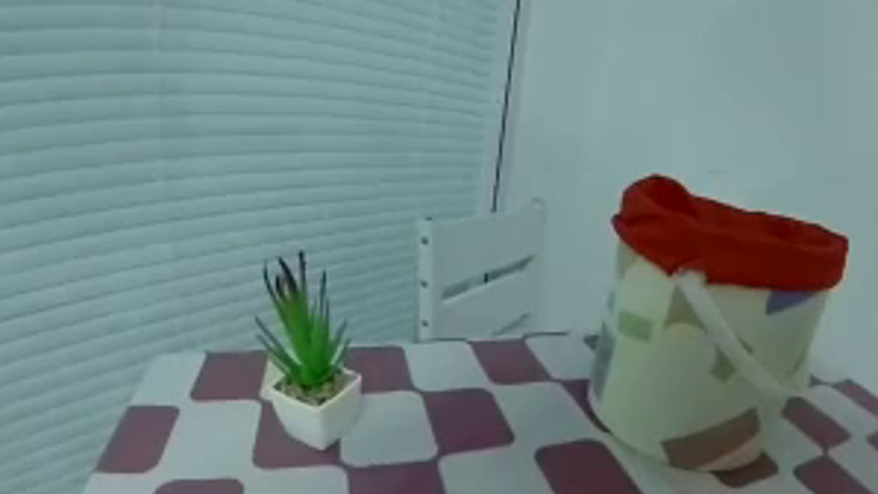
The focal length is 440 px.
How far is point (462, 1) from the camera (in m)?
0.609
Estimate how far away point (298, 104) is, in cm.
49.3
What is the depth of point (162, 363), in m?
0.380
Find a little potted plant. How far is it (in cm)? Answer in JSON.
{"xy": [309, 386], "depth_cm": 30.6}
